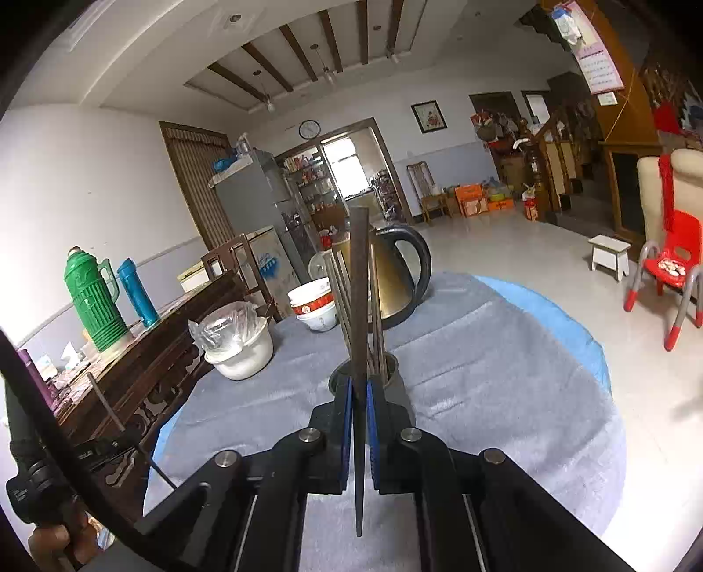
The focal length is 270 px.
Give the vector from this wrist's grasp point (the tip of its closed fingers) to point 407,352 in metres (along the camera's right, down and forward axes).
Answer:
(0.088, 0.036, 0.330)

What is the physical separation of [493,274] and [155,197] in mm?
2881

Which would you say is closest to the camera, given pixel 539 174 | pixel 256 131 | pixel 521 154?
pixel 539 174

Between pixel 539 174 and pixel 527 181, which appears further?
pixel 527 181

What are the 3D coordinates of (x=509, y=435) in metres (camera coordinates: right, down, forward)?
(0.171, 0.139, 0.242)

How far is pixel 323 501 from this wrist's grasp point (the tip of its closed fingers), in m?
0.229

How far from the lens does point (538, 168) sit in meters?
2.169

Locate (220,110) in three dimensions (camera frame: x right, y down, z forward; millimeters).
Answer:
(-1784, -2635, 2498)

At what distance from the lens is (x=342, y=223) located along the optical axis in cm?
441.1

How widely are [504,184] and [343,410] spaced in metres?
4.925

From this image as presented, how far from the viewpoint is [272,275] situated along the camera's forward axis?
225.1 centimetres

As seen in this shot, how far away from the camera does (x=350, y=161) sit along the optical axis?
168.99 inches

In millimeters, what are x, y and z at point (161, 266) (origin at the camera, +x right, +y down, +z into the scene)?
(-1519, -340, 1686)

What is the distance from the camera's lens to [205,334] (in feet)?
1.741

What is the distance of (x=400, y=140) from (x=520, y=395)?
466.7cm

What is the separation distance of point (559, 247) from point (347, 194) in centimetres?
375.3

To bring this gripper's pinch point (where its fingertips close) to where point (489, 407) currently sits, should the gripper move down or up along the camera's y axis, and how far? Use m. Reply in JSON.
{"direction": "down", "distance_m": 0.084}

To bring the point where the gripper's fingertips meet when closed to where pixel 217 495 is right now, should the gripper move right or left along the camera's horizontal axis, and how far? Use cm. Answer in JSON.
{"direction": "left", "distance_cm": 3.8}

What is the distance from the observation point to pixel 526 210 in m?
2.649

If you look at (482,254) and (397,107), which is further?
(397,107)

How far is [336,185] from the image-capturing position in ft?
14.239

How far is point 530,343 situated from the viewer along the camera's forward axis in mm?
340

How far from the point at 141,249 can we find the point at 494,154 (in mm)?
5227

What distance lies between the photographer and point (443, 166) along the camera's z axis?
13.051 feet

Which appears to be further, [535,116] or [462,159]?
[462,159]

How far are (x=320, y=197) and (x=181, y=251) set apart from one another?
3009mm

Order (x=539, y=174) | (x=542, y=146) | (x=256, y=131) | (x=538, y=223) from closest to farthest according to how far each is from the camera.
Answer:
(x=542, y=146) → (x=539, y=174) → (x=538, y=223) → (x=256, y=131)
